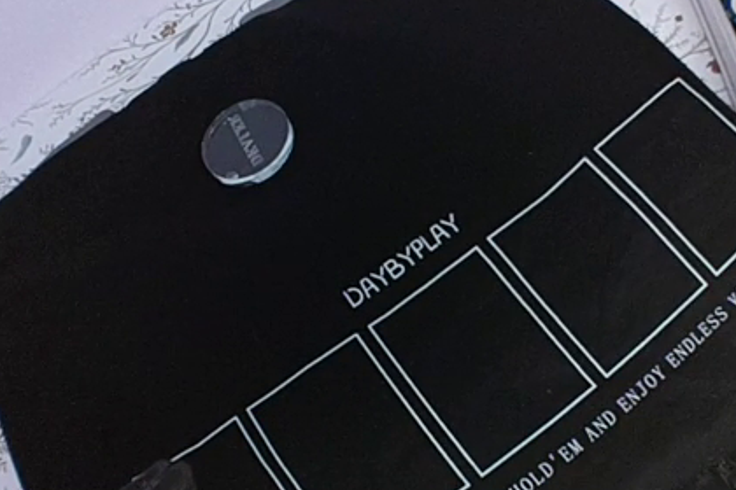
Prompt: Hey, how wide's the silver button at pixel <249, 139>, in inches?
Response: Around 2.4in

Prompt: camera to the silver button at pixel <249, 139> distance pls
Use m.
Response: Around 0.358m

